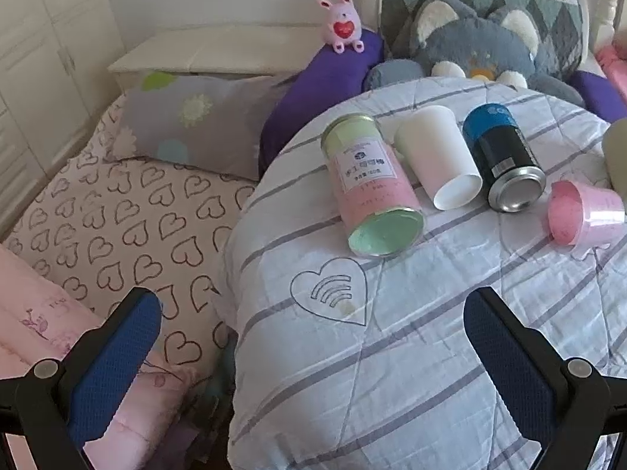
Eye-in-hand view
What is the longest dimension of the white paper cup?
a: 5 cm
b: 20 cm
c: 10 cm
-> c
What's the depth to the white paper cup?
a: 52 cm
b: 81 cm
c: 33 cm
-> c
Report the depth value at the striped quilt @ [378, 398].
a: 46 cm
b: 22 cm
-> b
